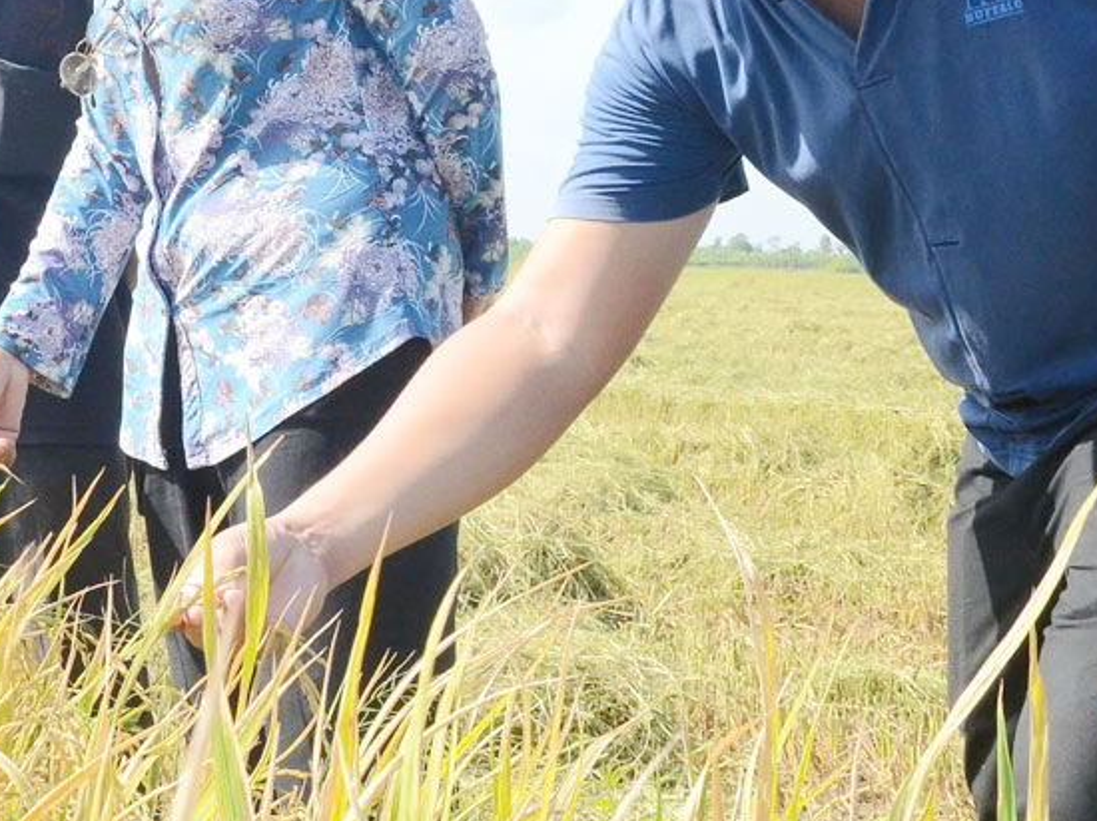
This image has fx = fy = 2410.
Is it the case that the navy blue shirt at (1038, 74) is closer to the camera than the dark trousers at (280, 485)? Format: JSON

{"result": true}

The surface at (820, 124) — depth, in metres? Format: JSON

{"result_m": 1.77}

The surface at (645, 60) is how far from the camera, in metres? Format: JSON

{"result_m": 1.88}

